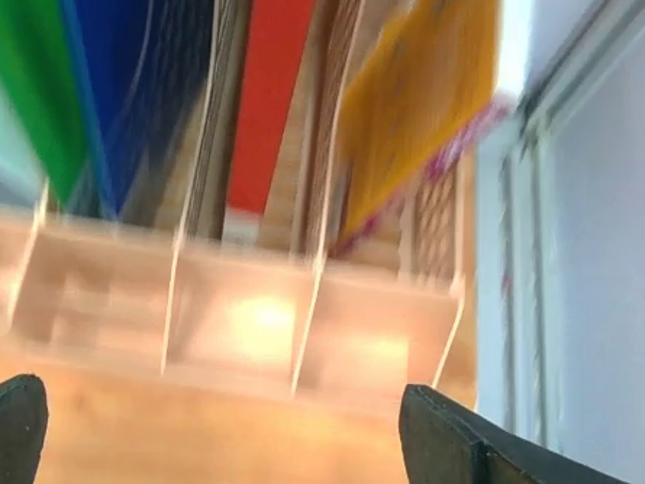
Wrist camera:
[request] how far till the fingertips are even with the book seen at x=261, y=81
A rough figure will do.
[reply] Close to 15 cm.
[request] From the camera, how far is the yellow booklet seen at x=437, y=86? A rough figure will do.
[reply] The camera is 32 cm from the yellow booklet seen at x=437, y=86.
[request] What's the horizontal offset of the yellow booklet seen at x=437, y=86 from the tool tip in this view? A rough figure will do.
[reply] Maybe 11 cm right.
